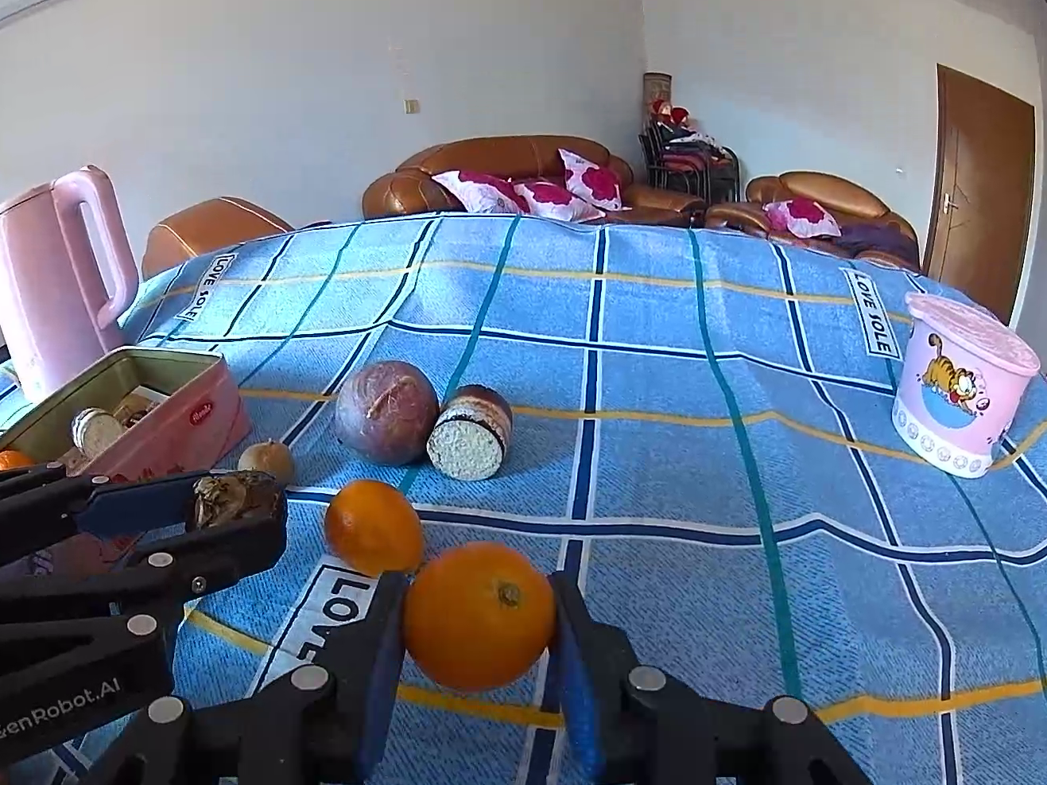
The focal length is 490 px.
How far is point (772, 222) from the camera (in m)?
2.409
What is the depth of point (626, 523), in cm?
18.3
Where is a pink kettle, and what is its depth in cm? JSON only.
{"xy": [79, 306], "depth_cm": 35.3}
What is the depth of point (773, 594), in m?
0.146
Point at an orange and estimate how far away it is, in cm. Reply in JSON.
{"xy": [477, 608], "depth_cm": 9.5}
